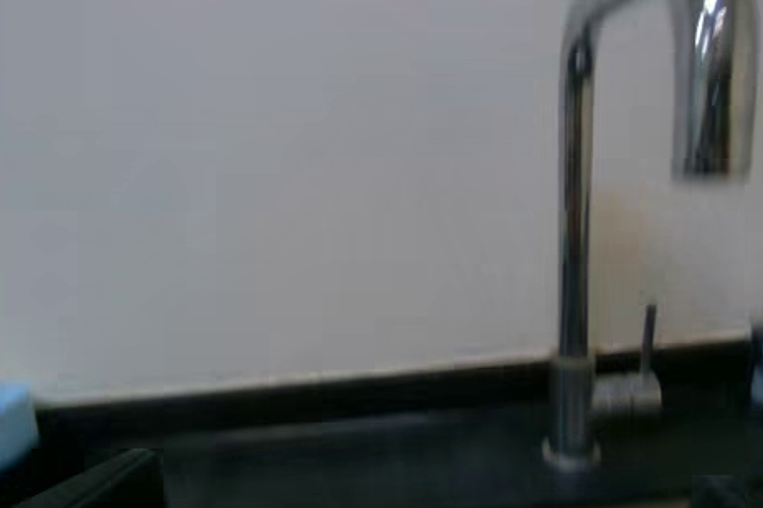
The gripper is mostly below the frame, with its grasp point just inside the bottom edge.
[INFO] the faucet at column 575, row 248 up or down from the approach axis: down
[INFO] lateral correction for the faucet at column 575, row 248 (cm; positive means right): +11
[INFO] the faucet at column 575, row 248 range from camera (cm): 42
